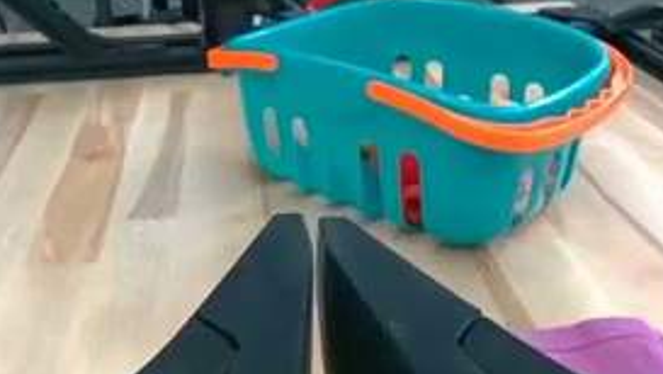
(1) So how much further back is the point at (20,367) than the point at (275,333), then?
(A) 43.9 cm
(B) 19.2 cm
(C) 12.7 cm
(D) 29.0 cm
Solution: (D) 29.0 cm
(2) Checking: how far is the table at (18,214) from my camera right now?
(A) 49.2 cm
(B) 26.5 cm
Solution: (A) 49.2 cm
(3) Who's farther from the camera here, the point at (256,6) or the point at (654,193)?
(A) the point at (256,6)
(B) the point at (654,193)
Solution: (A) the point at (256,6)
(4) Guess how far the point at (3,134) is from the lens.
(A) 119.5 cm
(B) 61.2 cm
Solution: (B) 61.2 cm
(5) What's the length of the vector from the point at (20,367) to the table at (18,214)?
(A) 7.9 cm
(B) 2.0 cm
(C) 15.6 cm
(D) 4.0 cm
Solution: (C) 15.6 cm
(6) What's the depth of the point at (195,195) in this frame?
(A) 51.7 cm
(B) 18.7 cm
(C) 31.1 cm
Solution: (A) 51.7 cm
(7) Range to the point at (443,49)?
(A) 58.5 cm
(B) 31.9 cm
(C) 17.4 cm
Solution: (A) 58.5 cm
